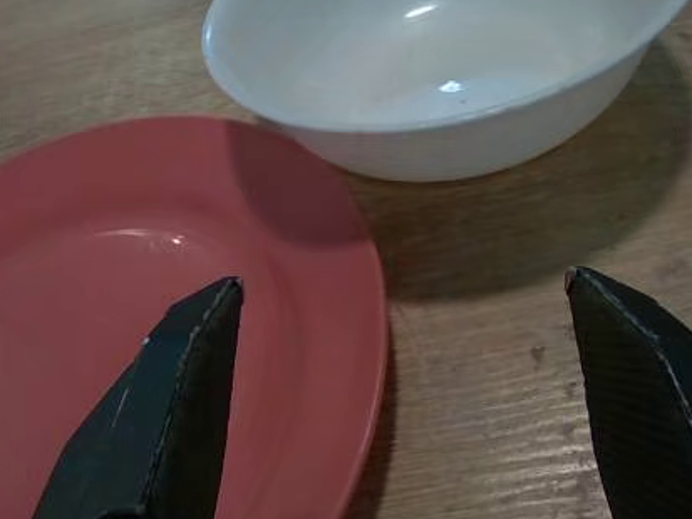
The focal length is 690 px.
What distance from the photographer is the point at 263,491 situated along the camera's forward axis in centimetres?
16.3

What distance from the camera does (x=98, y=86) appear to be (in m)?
0.338

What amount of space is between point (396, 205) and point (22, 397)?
0.133 m

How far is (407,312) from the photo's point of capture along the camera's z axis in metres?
0.196

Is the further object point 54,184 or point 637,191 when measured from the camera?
point 54,184

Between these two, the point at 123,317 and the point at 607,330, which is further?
the point at 123,317

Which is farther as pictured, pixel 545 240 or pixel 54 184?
pixel 54 184

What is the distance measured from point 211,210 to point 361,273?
0.073 meters

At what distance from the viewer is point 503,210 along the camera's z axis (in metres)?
0.210

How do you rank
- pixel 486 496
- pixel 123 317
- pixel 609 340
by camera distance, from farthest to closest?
pixel 123 317, pixel 486 496, pixel 609 340

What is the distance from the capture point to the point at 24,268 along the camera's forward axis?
254 mm

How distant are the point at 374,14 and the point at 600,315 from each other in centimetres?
20.1

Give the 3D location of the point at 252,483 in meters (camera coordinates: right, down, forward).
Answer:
(-0.022, 0.054, 0.169)

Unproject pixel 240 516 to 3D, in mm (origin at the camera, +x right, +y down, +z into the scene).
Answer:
(-24, 59, 163)

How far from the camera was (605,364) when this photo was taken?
9.5cm

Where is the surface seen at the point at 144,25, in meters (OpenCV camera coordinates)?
(-0.108, -0.126, 0.362)

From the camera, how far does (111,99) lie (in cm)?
32.7

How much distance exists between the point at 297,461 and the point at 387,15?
7.06 inches

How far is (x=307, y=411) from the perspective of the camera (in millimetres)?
171

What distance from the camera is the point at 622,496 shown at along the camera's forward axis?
89 mm

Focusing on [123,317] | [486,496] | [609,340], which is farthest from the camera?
[123,317]

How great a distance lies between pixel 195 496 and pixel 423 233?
14.1 cm

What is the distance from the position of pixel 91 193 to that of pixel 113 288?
45mm
